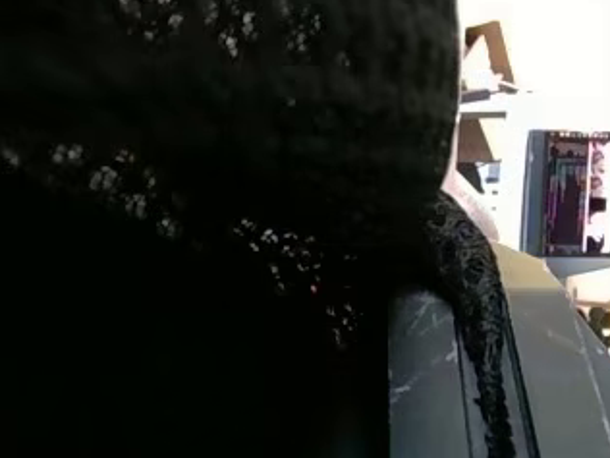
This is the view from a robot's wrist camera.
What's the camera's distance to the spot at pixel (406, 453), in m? ~0.061 meters.
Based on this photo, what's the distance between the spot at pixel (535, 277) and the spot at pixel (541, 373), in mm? ~14 millimeters.
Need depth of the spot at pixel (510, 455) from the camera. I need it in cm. ~6.2 centimeters.
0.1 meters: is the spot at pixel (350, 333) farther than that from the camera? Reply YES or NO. NO.
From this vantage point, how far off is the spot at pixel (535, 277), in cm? ~7.8 centimeters.
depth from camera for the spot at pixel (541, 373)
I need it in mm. ~67 millimeters.
